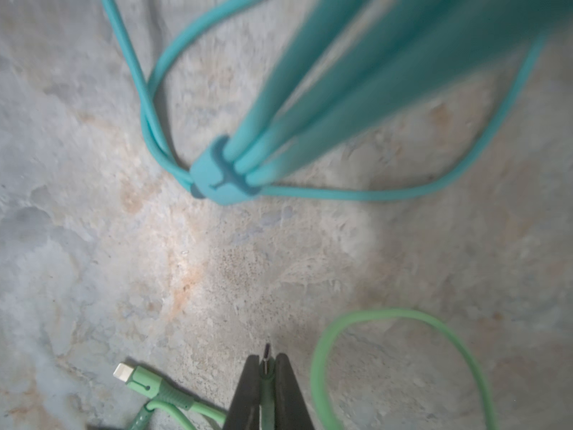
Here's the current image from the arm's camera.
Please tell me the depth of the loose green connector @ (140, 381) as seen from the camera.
It's about 10.7 cm away.
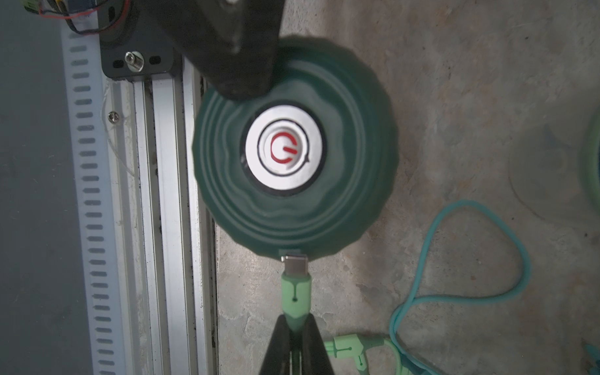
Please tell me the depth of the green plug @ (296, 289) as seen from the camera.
It's about 7.8 cm away.
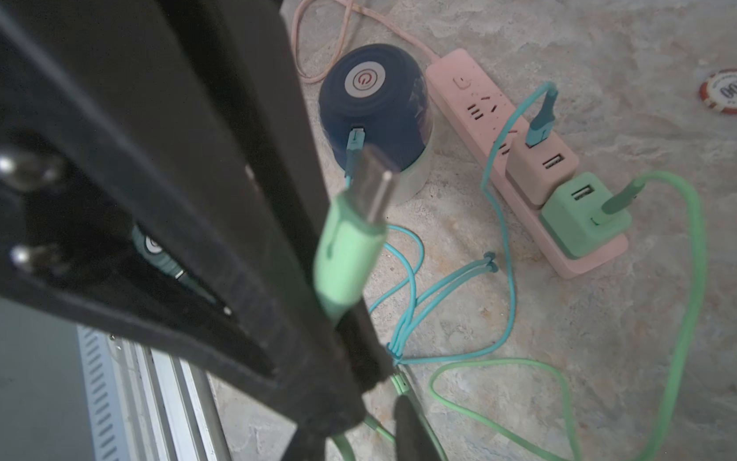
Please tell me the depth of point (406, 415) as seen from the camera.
It's about 8.1 cm away.
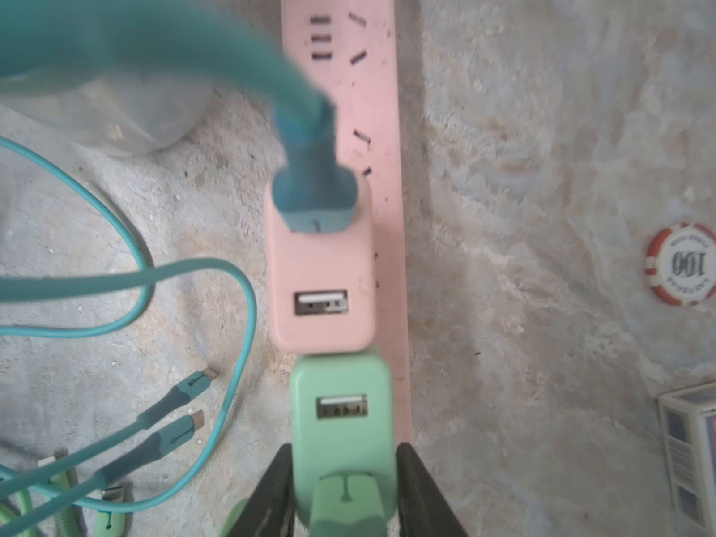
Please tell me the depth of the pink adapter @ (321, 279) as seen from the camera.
It's about 7.0 cm away.
